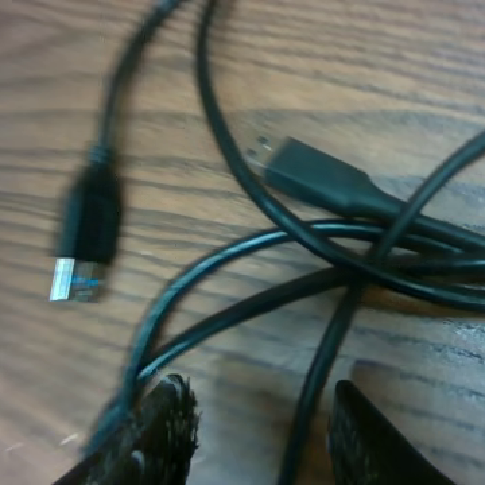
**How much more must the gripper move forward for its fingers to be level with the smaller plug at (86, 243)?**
5.0 centimeters

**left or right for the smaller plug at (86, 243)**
left

